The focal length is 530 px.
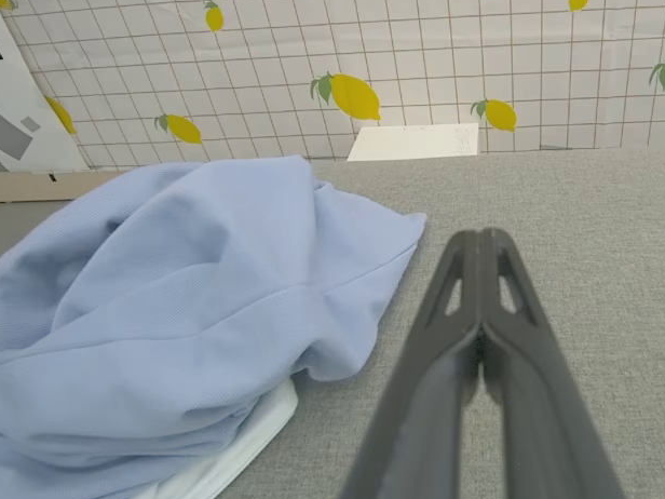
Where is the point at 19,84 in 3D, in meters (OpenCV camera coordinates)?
(-0.567, -0.308, 1.086)

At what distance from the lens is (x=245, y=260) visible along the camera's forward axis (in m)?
0.22

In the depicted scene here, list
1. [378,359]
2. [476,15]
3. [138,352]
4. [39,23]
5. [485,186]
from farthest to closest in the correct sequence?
[39,23] > [476,15] > [485,186] > [378,359] > [138,352]

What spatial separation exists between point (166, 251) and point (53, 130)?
1.04m

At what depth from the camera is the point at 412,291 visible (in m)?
0.30

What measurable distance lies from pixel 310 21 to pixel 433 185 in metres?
0.58

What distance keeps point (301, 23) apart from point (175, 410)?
2.602ft

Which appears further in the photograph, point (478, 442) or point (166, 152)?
point (166, 152)

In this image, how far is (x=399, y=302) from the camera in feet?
0.98

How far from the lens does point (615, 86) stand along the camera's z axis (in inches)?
31.39

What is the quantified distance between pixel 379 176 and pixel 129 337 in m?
0.25

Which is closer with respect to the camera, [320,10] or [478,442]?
[478,442]

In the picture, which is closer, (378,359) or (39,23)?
(378,359)

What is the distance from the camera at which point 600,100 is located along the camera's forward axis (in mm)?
819

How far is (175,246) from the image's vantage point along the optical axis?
241 mm

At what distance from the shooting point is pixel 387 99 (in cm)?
92.5

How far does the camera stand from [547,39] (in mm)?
778

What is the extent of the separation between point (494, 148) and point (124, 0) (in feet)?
2.21

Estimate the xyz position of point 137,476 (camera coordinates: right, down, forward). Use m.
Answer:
(-0.074, 0.088, 0.232)

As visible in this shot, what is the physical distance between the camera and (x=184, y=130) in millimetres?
1072

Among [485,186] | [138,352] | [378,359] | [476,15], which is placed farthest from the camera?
[476,15]

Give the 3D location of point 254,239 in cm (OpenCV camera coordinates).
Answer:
(-3.1, -0.5, 22.8)
